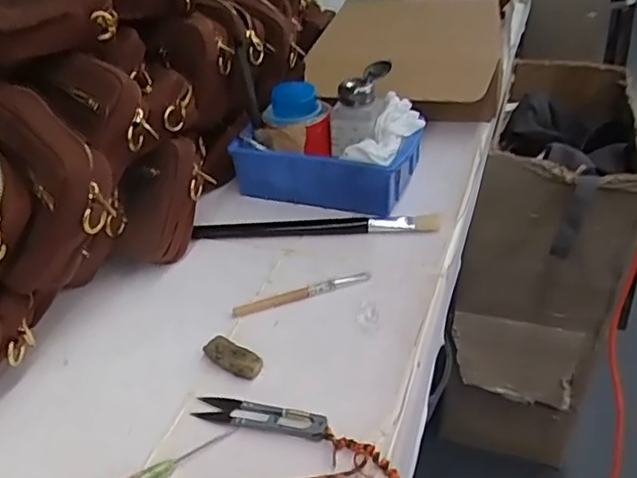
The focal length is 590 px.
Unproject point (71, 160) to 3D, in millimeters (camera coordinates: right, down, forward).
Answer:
(-185, -59, 447)

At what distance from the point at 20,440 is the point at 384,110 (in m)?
0.477

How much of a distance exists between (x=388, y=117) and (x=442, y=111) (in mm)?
160

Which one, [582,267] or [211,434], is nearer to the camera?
[211,434]

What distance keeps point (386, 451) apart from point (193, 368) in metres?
0.172

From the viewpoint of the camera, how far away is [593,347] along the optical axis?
1026 millimetres

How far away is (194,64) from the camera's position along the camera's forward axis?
0.647m

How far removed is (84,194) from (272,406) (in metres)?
0.213

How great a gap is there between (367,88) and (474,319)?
549 mm

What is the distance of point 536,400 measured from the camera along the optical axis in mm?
1065

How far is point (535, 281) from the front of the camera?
0.986 metres

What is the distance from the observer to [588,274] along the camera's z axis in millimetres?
949

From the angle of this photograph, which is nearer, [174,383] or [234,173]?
[174,383]

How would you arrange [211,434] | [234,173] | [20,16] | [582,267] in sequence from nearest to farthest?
1. [211,434]
2. [20,16]
3. [234,173]
4. [582,267]

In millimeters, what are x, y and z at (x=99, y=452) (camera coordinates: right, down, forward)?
(-157, 153, 426)

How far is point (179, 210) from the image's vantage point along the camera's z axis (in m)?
0.590

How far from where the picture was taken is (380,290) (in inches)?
21.16

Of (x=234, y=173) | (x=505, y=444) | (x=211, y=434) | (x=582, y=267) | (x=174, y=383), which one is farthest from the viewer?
(x=505, y=444)

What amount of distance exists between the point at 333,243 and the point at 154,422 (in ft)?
0.825

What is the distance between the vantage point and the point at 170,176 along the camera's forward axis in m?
0.573

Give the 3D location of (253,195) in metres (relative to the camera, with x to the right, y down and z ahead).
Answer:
(-0.077, -0.051, 0.704)

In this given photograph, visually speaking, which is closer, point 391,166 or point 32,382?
point 32,382

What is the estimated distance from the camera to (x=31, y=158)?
456mm
